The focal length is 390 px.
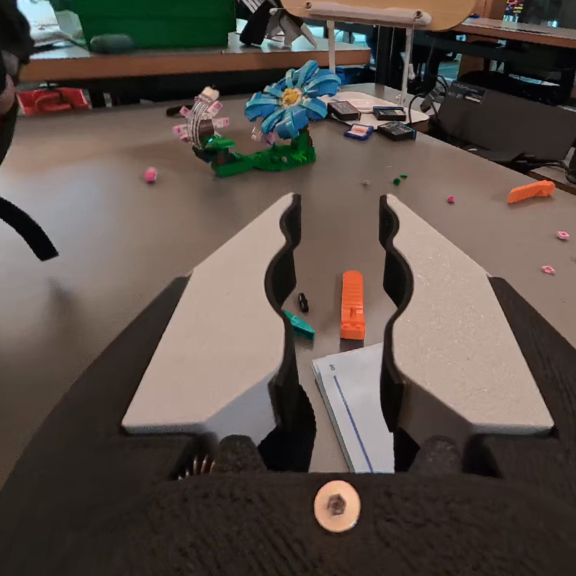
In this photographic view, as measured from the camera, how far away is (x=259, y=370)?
0.08 meters

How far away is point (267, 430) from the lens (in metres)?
0.08

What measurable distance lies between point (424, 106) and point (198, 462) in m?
0.66

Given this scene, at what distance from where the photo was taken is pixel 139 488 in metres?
0.06

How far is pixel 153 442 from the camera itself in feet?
0.23

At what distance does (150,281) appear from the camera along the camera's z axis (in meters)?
0.32

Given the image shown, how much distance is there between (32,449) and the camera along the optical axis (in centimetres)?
7.1

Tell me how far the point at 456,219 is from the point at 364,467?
27.6cm

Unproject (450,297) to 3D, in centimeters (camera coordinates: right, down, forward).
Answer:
(3.7, 0.2, 8.5)

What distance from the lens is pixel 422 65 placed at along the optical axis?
231.7cm

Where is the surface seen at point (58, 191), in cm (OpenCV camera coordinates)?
(-23.0, -10.5, 43.4)

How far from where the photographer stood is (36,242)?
31.1 cm

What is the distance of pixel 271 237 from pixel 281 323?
0.03 meters

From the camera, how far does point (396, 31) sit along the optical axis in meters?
1.95

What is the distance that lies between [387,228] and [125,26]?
0.78 meters

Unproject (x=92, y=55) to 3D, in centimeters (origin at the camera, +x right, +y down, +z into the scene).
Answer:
(-31.4, -38.9, 65.1)
